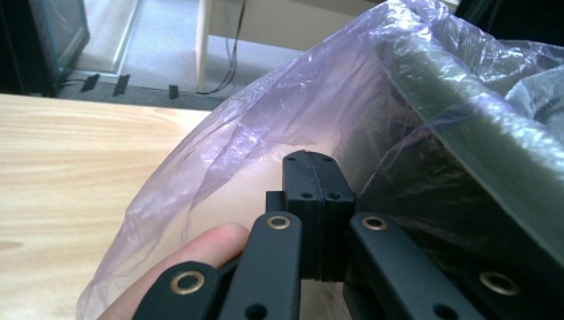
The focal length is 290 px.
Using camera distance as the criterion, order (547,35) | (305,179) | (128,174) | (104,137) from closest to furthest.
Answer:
(305,179), (128,174), (104,137), (547,35)

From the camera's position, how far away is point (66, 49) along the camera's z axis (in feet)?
4.400

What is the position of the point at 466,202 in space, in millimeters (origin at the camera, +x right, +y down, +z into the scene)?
(44, 10, 69)

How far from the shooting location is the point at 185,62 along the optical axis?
1.825 m

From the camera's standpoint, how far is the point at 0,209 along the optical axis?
0.768 ft

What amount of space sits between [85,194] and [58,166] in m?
0.046

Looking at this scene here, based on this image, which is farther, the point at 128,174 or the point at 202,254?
the point at 128,174

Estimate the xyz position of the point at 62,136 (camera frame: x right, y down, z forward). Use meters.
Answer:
(-0.232, -0.025, 0.305)

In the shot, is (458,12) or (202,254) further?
(458,12)

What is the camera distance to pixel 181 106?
1.493 m

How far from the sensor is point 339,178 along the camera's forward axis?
94mm

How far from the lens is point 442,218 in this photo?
76 mm

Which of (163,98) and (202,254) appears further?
(163,98)

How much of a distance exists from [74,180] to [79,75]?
149.2 cm

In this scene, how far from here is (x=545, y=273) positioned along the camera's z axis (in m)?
0.055

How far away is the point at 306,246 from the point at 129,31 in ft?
7.561

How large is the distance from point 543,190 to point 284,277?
0.173 feet

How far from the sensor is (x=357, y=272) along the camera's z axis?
0.074m

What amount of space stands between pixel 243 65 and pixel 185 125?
1.737 metres

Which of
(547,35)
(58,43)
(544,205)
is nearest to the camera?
(544,205)

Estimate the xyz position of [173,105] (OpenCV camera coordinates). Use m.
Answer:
(-0.550, -0.277, 1.482)

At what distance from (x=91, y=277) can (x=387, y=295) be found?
0.236 metres

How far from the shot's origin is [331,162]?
11.0 centimetres
